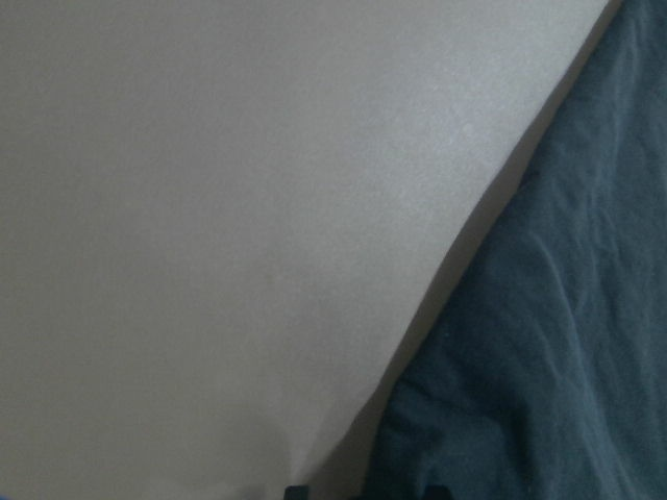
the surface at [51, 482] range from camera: 12.9 cm
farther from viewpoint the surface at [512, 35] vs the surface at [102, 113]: the surface at [512, 35]
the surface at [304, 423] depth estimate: 16.2 cm
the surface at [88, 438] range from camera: 13.3 cm
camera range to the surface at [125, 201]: 13.9 cm
